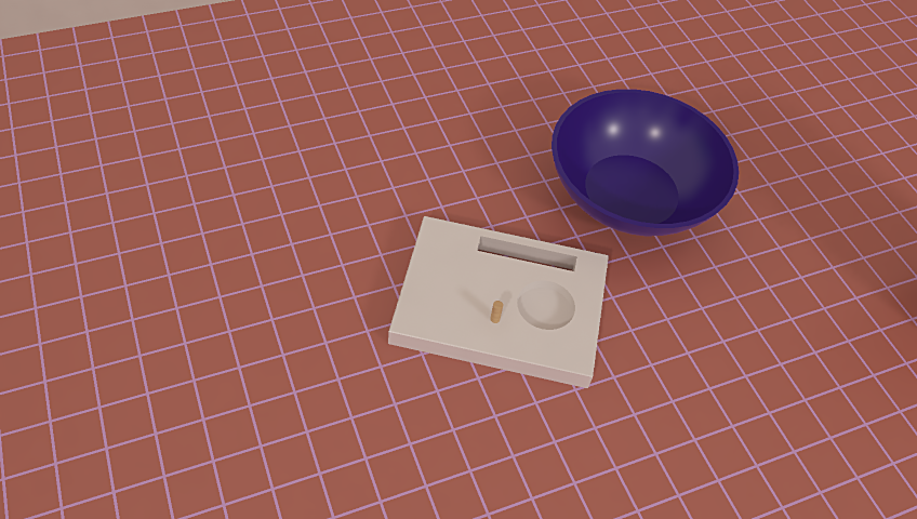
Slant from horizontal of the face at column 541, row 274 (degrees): 0°
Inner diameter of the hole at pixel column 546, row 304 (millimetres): 31 millimetres
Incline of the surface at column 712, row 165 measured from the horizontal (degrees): 59°
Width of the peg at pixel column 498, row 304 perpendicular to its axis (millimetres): 5 millimetres
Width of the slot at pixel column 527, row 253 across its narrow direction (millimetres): 11 millimetres
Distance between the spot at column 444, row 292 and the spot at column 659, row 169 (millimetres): 167 millimetres
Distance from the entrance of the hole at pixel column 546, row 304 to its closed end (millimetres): 7 millimetres
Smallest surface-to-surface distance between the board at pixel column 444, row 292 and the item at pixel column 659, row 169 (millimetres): 15 millimetres
